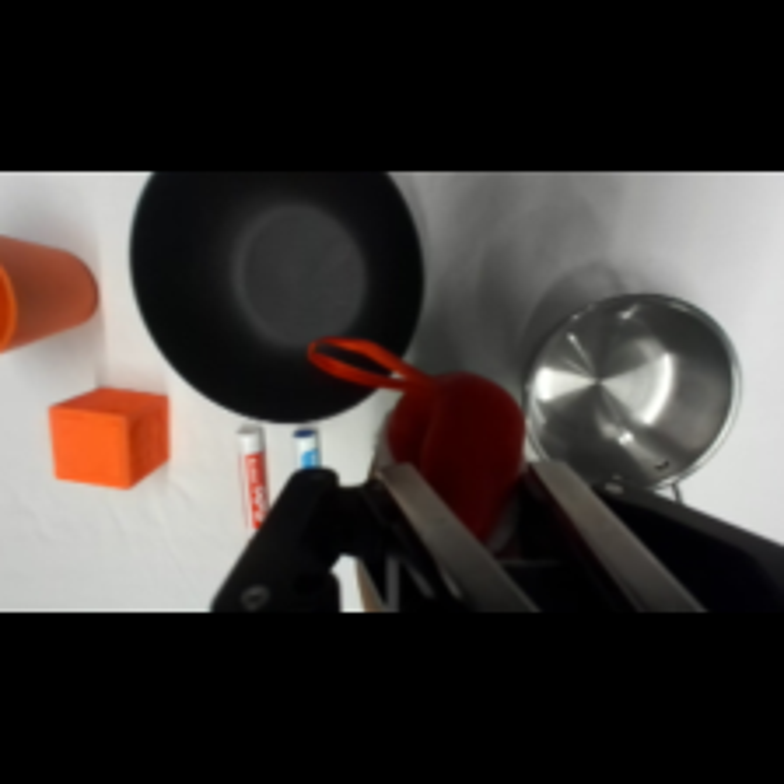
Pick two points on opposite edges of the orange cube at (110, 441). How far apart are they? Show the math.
True span ≈ 7.0 cm
Edges: (110, 390), (110, 484)
Span in the image = 484 - 390 = 94 px
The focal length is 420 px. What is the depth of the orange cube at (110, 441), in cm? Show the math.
Distance = focal length · true span / span in the image = 420 · 7.0 / 94 = 31.3 cm
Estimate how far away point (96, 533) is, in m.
0.362
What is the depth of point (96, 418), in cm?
28.2
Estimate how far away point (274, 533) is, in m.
0.093
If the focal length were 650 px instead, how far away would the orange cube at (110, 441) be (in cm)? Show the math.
Distance = focal length · true span / span in the image = 650 · 7.0 / 94 = 48.4 cm
